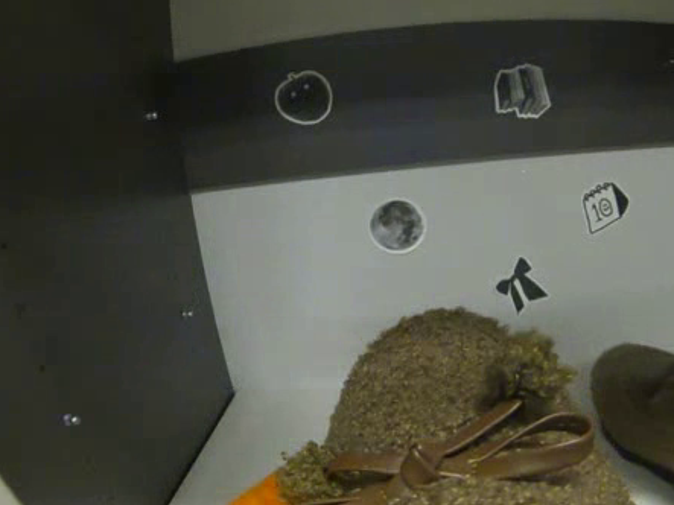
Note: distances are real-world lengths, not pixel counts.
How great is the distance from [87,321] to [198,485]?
6.15 inches

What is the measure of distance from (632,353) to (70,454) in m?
0.33

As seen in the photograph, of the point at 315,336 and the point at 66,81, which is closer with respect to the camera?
the point at 66,81

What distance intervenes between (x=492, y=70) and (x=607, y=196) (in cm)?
13.6

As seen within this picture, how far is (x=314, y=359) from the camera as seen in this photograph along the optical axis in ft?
1.21

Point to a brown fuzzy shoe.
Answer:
(454,473)

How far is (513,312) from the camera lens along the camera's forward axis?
35.1 cm

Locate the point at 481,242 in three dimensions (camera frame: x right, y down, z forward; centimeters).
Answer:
(10.3, -0.8, 33.6)

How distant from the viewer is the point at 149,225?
296 mm

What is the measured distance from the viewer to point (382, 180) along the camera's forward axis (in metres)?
0.32

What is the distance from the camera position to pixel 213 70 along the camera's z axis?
0.31 m

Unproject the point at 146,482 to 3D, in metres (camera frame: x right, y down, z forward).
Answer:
(-0.115, 0.157, 0.246)

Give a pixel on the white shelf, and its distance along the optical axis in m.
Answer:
[262, 428], 0.347 m

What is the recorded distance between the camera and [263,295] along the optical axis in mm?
361

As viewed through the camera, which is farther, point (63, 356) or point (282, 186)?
point (282, 186)

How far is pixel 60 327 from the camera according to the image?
20.0 cm

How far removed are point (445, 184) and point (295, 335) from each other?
0.17 metres

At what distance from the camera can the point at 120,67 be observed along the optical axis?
0.847 feet
